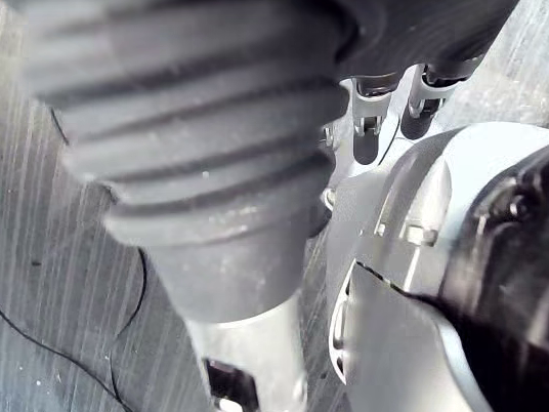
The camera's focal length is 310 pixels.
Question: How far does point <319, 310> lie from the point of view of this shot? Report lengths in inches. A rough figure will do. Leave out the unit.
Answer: 27

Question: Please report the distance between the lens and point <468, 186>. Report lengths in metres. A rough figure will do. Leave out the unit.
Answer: 0.09

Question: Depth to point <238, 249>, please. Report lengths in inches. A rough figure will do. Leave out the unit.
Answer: 2

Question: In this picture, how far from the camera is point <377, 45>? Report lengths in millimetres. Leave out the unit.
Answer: 78

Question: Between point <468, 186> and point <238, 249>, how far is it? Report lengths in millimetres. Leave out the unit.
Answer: 70

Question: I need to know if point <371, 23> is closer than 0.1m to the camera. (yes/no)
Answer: Yes

